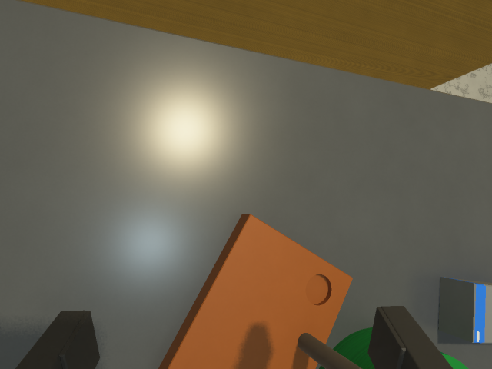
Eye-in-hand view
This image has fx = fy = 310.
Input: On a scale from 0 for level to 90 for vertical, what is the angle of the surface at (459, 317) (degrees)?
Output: 90
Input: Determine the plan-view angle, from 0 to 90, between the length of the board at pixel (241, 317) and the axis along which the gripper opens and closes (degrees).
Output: 60
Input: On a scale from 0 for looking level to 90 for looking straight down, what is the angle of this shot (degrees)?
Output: 69
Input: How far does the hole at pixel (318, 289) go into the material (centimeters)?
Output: 0.4
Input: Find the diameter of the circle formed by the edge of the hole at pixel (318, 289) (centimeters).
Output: 2.0
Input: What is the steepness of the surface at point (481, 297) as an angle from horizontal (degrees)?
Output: 0
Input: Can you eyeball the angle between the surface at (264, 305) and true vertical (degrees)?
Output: 90
